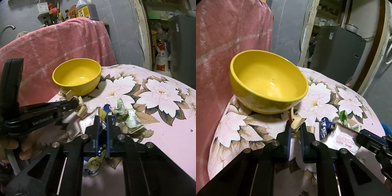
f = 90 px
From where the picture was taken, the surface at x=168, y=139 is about 112 mm away.
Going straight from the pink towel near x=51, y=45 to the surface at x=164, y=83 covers 349 mm.
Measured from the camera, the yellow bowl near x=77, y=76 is 304 mm away.
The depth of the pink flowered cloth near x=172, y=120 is 131 mm.
